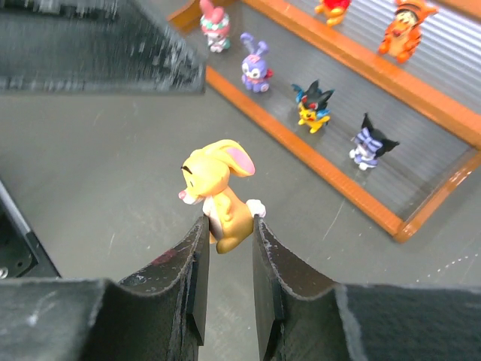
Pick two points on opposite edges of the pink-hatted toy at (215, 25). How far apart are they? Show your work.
Physical size ≈ 4.3 cm
Edge pixels: (201, 26), (229, 25)
Apparent size = √((229 - 201)² + (26 - 25)²) = 28 px
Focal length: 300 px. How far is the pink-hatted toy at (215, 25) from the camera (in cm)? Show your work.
Depth = focal length · physical size / apparent size = 300 · 4.3 / 28 = 46.1 cm
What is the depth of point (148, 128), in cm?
44.7
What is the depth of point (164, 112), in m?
0.46
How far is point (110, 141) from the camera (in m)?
0.44
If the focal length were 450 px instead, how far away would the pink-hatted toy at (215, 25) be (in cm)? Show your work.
Depth = focal length · physical size / apparent size = 450 · 4.3 / 28 = 69.1 cm
